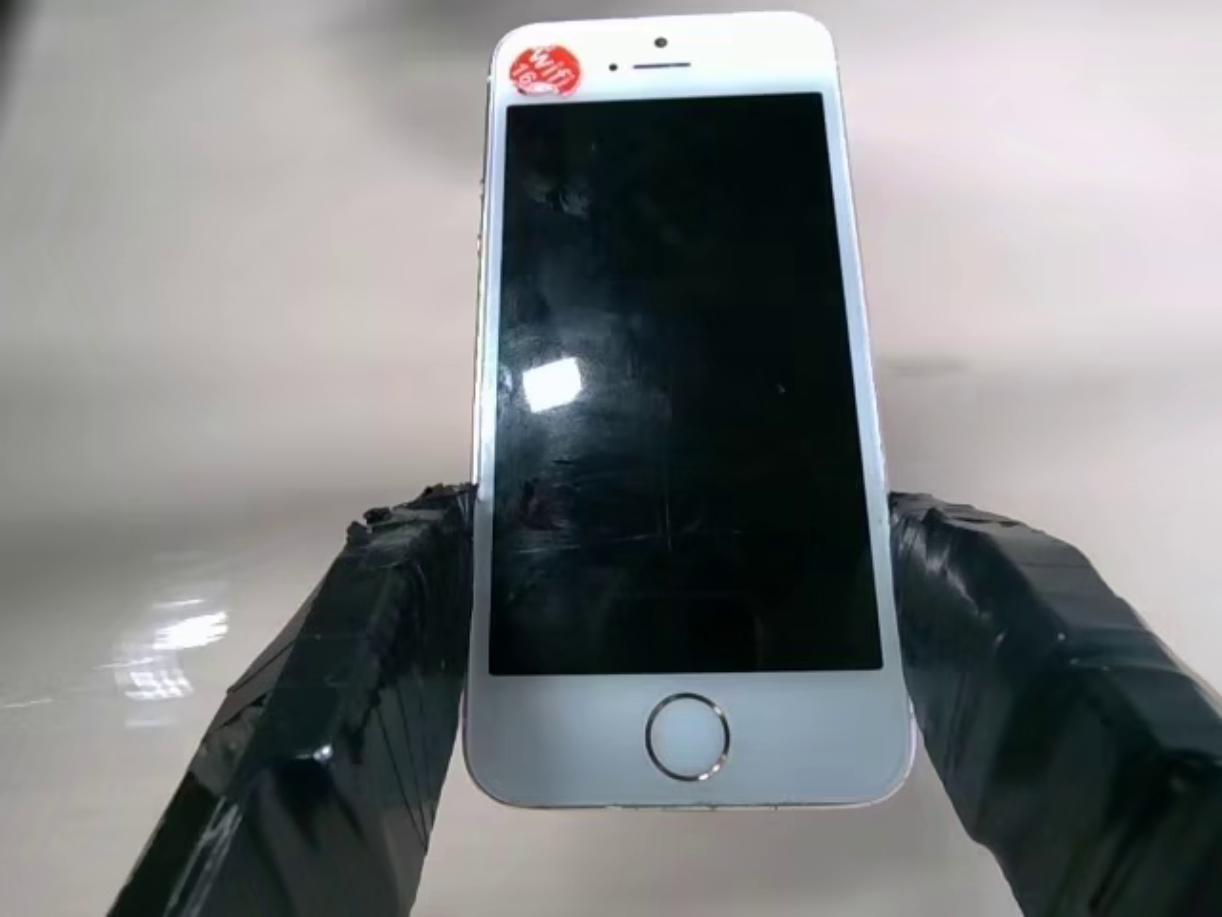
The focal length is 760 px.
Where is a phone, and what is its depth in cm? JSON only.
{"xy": [684, 640], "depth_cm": 9.2}
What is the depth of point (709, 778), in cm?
8.9
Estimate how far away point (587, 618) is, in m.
0.09
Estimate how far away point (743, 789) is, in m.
0.09
